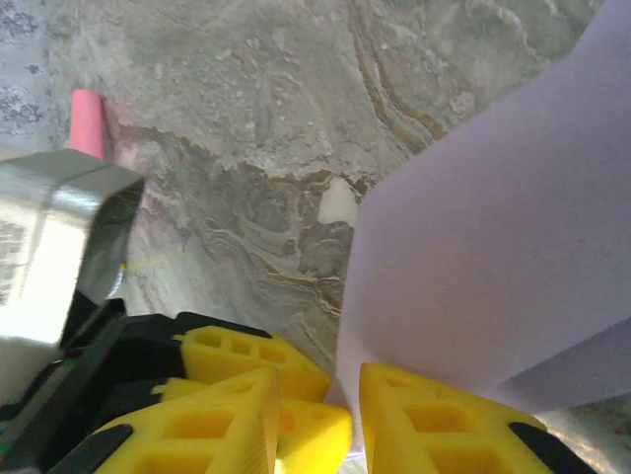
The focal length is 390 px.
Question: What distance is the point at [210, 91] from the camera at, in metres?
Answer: 0.200 metres, roughly.

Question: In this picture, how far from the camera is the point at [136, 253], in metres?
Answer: Approximately 0.301 metres.

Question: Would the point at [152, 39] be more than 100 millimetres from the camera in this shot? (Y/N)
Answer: Y

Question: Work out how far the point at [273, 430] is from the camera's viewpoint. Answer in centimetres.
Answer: It's roughly 8.3 centimetres from the lens.

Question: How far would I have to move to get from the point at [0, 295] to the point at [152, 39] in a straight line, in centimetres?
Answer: Looks like 21.6 centimetres.

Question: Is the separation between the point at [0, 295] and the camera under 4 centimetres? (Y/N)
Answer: N

